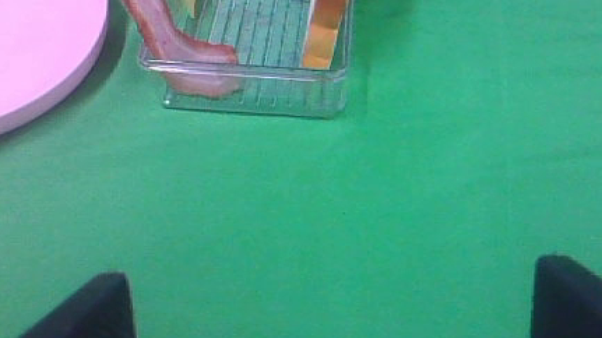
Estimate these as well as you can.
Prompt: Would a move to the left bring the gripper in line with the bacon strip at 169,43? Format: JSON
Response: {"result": true}

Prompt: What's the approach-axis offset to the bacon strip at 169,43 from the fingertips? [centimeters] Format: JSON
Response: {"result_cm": 34.6}

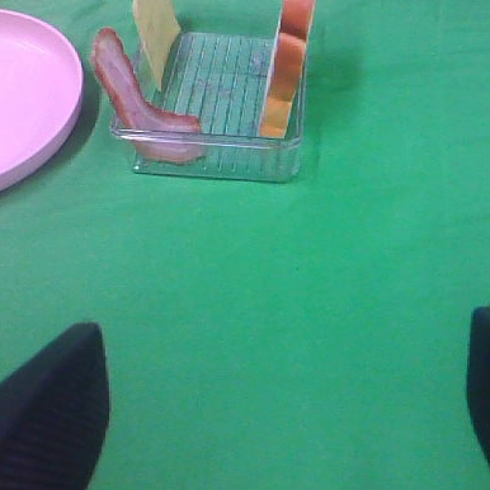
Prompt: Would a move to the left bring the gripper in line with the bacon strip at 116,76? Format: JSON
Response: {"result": true}

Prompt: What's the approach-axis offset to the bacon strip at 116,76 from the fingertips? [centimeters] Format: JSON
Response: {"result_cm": 33.6}

